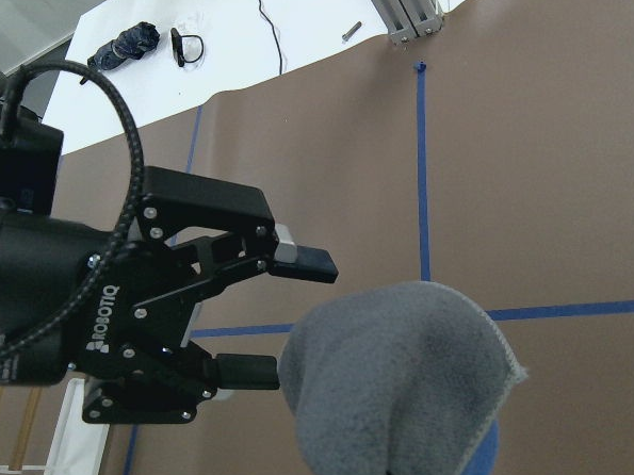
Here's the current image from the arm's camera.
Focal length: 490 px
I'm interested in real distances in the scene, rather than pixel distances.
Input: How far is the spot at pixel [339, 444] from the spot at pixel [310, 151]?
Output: Around 55.2 centimetres
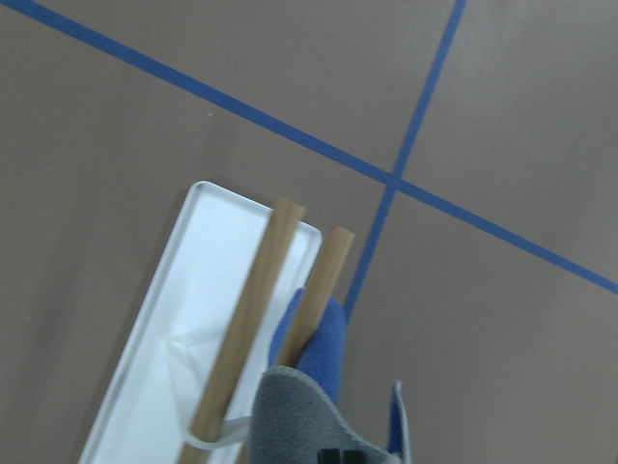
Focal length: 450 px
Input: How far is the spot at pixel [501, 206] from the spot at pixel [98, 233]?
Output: Around 34.6 centimetres
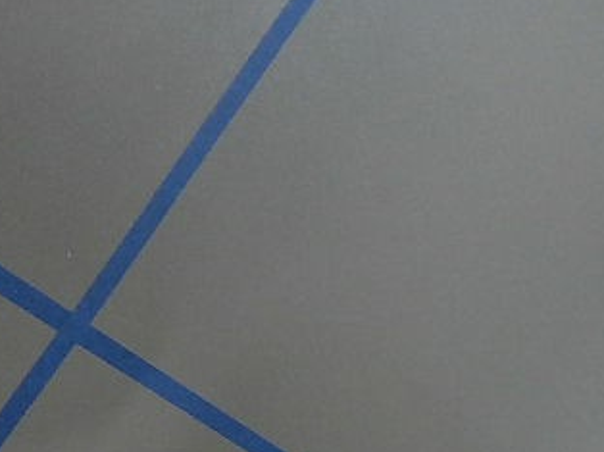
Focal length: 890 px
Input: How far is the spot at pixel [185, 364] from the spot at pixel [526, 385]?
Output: Around 22.2 centimetres
